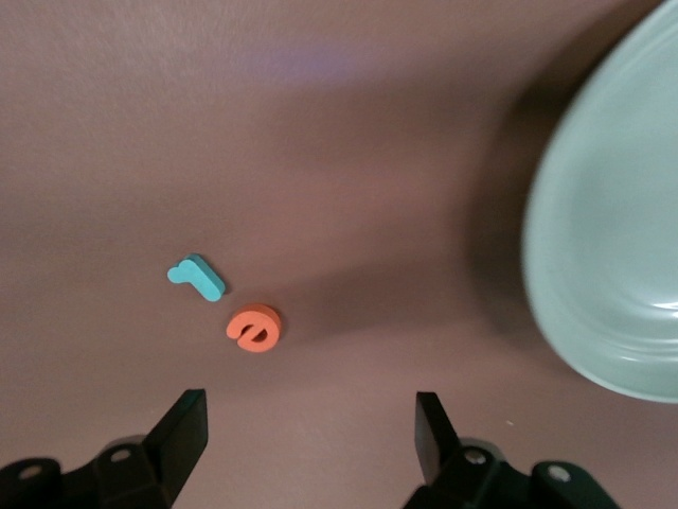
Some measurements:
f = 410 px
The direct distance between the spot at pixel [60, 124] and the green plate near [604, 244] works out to 25.1 cm.
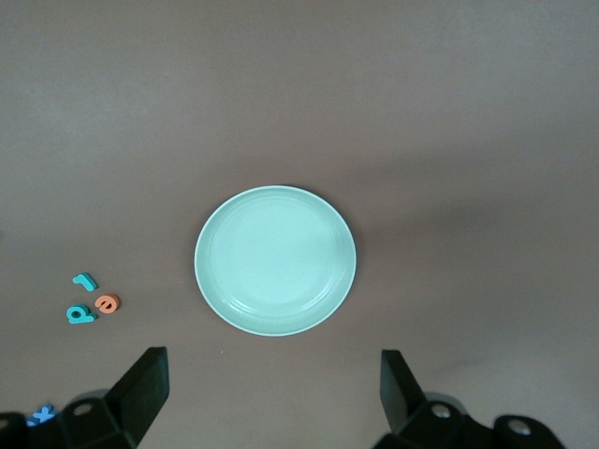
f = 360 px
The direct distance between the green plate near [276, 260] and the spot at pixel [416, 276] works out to 19.1 cm.
